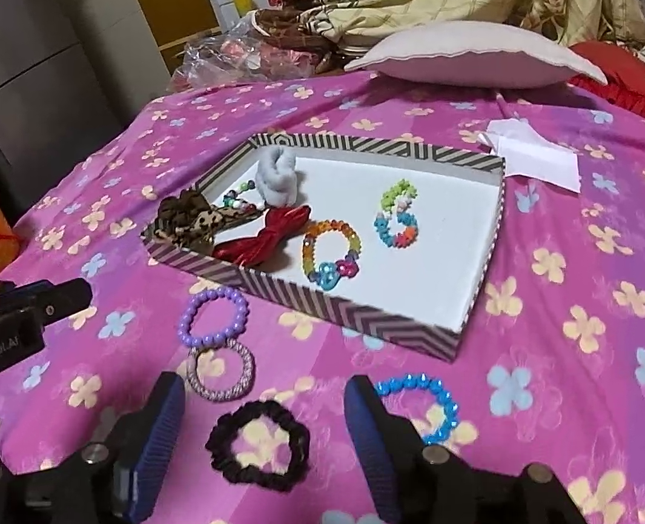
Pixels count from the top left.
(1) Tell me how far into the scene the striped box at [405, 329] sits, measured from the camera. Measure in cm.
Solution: 23.6 cm
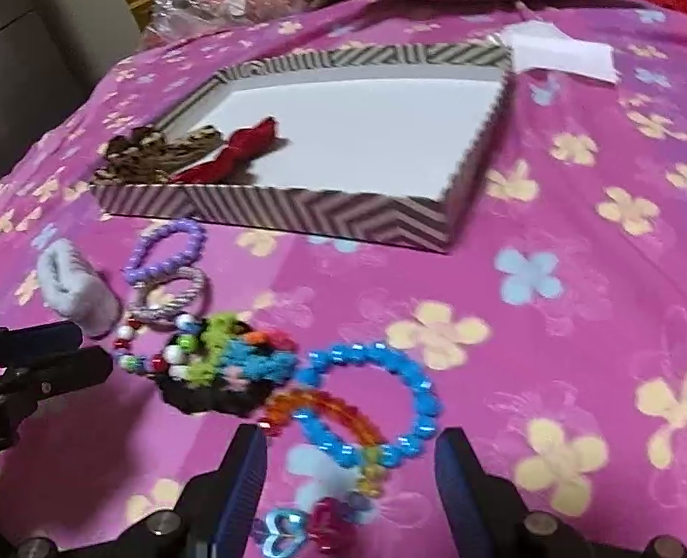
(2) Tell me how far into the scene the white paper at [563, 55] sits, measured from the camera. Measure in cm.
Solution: 34.5 cm
